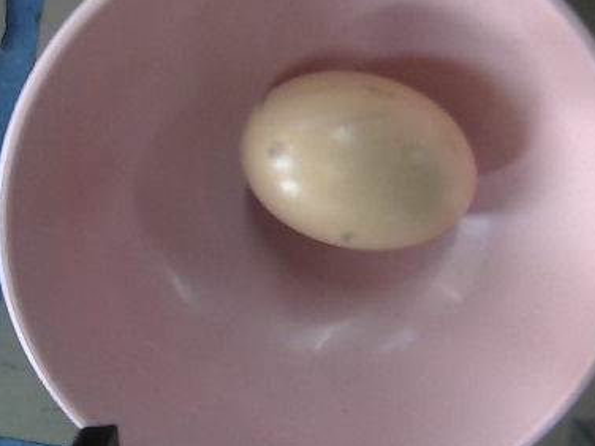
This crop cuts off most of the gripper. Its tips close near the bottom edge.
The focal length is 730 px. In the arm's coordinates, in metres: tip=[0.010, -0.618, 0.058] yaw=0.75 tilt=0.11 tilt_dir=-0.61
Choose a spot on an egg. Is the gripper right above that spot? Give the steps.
Egg: pixel (360, 158)
Spot straight below the gripper: (325, 367)
Gap right in the picture ≈ 0.006 m
Gap up in the picture ≈ 0.059 m
Picture right, in the arm's axes = (cos(yaw), sin(yaw)) = (cos(0.75), sin(0.75)) = (0.732, 0.682)
Picture up, in the arm's axes = (-sin(yaw), cos(yaw)) = (-0.682, 0.732)
Move = gap right × picture right + gap up × picture up = 0.006 × (0.732, 0.682) + 0.059 × (-0.682, 0.732) = (-0.036, 0.047) m
Target = tip + move = (0.010, -0.618) + (-0.036, 0.047) = (-0.026, -0.571) m
Length of the move = √((-0.036)² + 0.047²) = 0.059 m
Lined up (within 0.02 m)? 0.059 ≥ 0.02, so no
